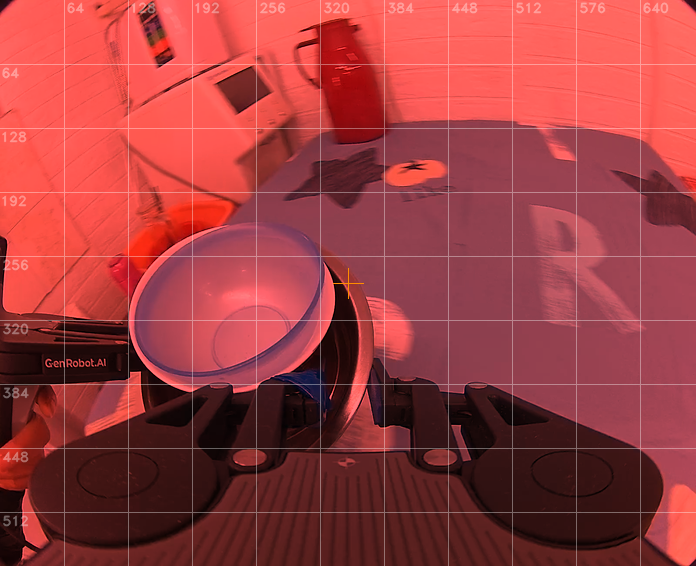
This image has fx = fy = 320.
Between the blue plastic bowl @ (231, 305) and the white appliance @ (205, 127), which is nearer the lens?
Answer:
the blue plastic bowl
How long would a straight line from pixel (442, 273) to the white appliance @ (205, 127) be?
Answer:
640mm
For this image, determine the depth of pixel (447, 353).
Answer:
278mm
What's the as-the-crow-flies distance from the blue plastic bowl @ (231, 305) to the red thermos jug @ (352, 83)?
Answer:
634mm
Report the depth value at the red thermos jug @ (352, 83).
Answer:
609mm
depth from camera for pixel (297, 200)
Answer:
555mm
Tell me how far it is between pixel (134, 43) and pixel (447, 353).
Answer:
949mm
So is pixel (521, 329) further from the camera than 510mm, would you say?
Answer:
no
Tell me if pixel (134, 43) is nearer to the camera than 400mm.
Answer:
no
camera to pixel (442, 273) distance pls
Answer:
347mm
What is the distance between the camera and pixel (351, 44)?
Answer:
562mm
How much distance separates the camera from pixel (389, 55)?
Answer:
621mm
